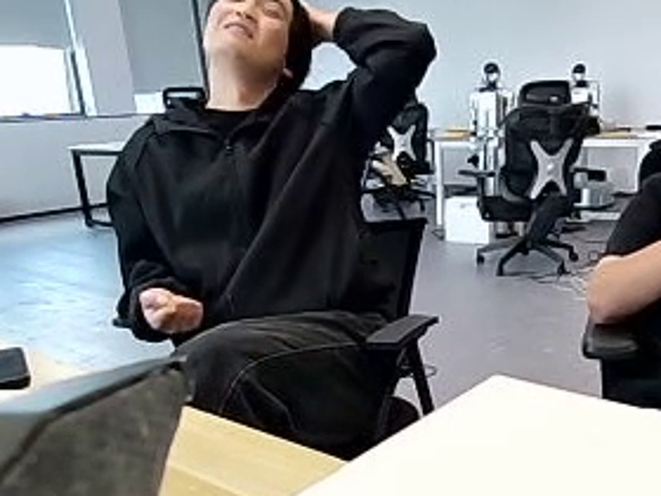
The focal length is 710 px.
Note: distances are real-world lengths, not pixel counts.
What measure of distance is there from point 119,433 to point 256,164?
38.94 inches

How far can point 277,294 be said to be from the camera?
3.393 feet

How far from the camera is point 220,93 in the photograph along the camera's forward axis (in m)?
1.102

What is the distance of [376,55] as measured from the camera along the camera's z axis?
3.441 feet

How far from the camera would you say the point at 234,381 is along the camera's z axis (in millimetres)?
890

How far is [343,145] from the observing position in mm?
1063

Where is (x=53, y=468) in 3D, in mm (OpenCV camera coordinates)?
(-26, 21, 68)

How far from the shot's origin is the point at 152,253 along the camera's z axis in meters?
1.127

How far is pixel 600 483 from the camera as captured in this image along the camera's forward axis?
19.09 inches

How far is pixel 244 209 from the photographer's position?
105.0cm

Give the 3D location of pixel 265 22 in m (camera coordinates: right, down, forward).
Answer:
(-0.089, -0.322, 1.081)

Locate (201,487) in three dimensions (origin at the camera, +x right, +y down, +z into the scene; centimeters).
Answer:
(-9.4, 17.8, 53.0)

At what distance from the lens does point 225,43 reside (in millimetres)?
1083
